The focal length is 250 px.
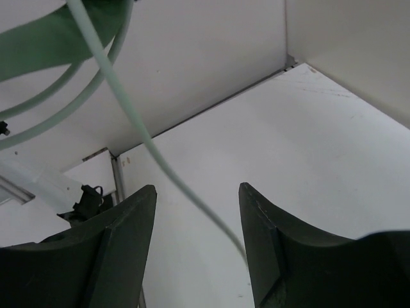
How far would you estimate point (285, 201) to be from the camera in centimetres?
56.1

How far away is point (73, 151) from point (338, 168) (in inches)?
31.03

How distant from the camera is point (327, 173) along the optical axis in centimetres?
57.3

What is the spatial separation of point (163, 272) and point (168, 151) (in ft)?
1.16

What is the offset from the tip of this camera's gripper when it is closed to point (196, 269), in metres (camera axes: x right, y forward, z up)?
(-0.015, 0.373, -0.215)

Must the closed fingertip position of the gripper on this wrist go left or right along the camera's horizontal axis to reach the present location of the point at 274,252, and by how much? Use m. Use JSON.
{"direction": "right", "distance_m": 0.025}

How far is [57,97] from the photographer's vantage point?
2.319 feet

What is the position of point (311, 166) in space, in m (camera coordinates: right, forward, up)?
(0.248, 0.594, -0.025)

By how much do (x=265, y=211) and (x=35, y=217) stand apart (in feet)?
2.84

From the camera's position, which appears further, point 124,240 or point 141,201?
point 141,201

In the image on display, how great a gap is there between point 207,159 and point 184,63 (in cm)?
32.4

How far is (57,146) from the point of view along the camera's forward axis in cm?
80.2

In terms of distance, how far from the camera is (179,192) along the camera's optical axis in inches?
26.09

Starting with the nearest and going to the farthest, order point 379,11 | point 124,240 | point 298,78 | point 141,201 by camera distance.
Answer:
1. point 124,240
2. point 141,201
3. point 379,11
4. point 298,78

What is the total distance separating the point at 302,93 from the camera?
760mm

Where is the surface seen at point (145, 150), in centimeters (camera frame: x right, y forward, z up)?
(-19.4, 81.1, 1.7)

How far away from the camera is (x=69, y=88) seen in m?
0.71

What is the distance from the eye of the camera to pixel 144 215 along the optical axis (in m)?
0.12

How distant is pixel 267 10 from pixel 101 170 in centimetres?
73.5

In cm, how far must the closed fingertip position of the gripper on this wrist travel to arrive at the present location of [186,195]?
49.1

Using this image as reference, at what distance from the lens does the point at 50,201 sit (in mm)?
514

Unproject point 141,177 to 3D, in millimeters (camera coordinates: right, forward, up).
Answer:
(-187, 737, -64)

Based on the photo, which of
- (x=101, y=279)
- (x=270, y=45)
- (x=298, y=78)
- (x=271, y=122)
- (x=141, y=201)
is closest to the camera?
(x=101, y=279)

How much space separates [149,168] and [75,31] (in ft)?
2.02

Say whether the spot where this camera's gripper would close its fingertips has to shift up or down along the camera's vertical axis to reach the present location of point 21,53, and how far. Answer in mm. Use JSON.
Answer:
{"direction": "up", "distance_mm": 79}

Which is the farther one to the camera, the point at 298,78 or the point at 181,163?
the point at 298,78

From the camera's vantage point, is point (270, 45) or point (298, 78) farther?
point (270, 45)
